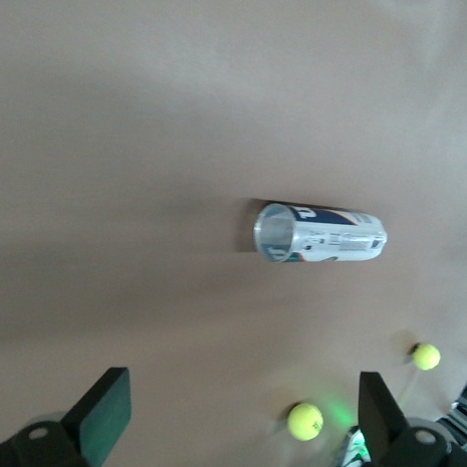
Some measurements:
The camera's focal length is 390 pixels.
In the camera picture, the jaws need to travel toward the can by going up.
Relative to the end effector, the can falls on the right.
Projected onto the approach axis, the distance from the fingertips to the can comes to 13 inches.
